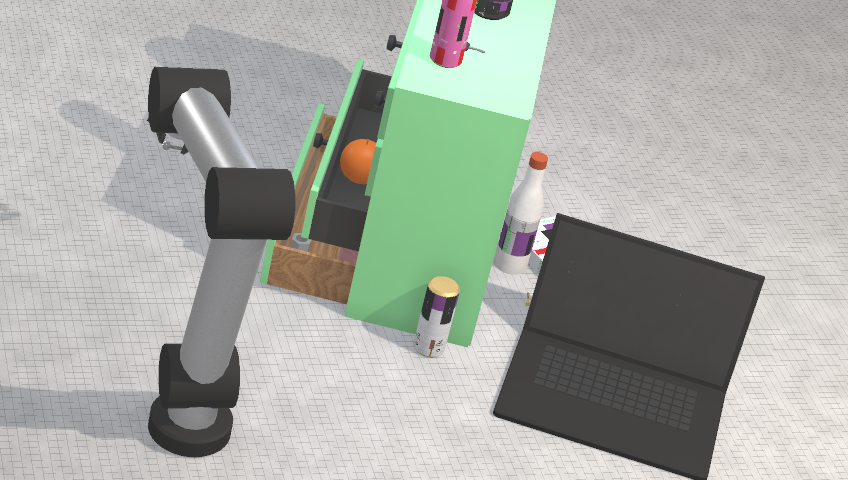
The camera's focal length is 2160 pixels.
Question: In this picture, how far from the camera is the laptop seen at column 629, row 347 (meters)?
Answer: 3.62 meters.

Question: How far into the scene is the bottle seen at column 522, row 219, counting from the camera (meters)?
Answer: 3.72 meters.

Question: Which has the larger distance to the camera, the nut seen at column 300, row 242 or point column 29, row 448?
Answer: The nut seen at column 300, row 242.

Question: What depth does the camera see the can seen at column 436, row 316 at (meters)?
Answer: 3.50 meters.

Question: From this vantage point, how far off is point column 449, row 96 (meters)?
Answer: 3.35 meters.

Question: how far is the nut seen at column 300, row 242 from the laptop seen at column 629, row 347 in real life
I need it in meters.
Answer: 0.59 meters.

